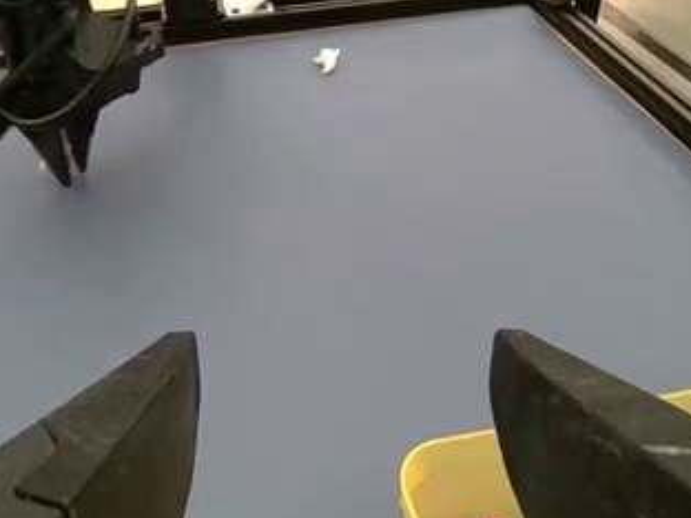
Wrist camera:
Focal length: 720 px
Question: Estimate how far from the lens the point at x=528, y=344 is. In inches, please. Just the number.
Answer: 4.0

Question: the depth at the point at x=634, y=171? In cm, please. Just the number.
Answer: 54.9

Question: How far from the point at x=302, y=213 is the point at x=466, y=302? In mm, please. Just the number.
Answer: 136

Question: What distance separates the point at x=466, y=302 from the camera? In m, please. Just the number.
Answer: 0.447

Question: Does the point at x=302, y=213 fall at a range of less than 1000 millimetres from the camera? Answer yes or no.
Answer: Yes.

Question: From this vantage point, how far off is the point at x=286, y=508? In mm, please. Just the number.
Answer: 342

